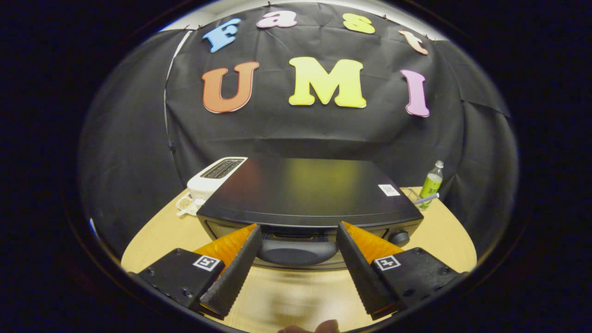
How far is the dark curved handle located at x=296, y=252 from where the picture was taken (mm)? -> The depth is 125 mm.
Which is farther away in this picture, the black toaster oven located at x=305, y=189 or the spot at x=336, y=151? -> Looks like the spot at x=336, y=151.
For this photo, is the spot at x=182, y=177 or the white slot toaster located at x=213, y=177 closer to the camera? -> The white slot toaster located at x=213, y=177, by the look of it.
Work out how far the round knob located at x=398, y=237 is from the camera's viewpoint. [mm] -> I'd estimate 148 mm.
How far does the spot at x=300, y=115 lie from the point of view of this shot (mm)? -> About 567 mm from the camera.
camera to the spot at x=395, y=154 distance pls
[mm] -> About 595 mm from the camera.
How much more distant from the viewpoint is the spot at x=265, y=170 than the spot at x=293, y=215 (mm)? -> Close to 123 mm.
